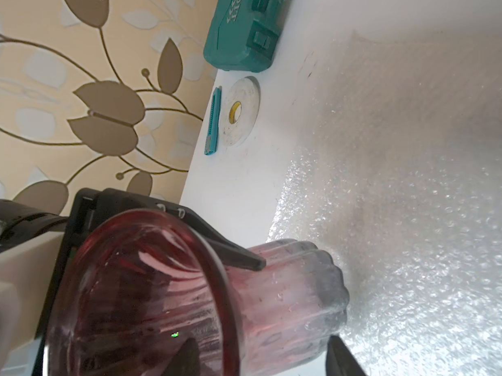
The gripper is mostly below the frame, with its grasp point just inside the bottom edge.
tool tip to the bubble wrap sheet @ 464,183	21.7 cm
